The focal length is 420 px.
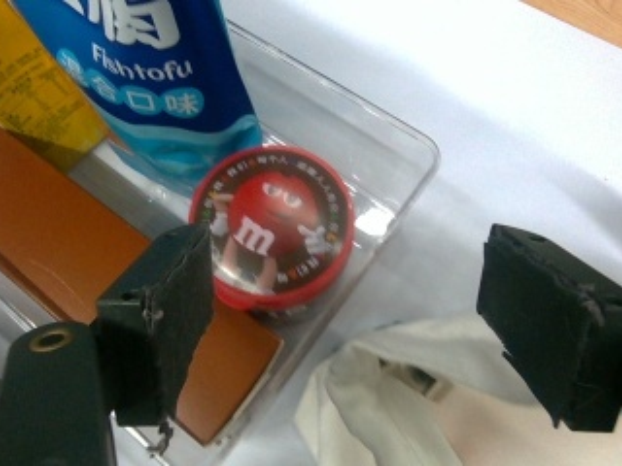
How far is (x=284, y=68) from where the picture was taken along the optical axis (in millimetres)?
286

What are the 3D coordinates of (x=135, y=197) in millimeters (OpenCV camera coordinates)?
(-107, -22, 253)

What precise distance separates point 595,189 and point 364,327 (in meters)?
0.16

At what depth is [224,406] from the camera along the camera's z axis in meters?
0.16

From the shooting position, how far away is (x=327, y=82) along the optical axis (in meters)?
0.28

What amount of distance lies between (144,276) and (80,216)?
13.5 centimetres

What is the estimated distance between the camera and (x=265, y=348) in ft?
0.54

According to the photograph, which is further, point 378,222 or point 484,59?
point 484,59

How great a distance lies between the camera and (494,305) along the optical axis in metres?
0.09

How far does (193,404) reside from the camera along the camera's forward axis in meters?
0.16

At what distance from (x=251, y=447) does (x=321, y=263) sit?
0.11 m

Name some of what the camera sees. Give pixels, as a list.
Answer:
- clear tray (399, 146)

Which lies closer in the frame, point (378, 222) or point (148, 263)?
point (148, 263)

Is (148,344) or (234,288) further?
(234,288)

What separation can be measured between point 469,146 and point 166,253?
9.06 inches

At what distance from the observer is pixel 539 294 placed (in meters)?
0.08

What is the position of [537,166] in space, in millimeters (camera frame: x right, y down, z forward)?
(138, -41, 259)

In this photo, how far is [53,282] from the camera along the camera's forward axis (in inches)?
6.88
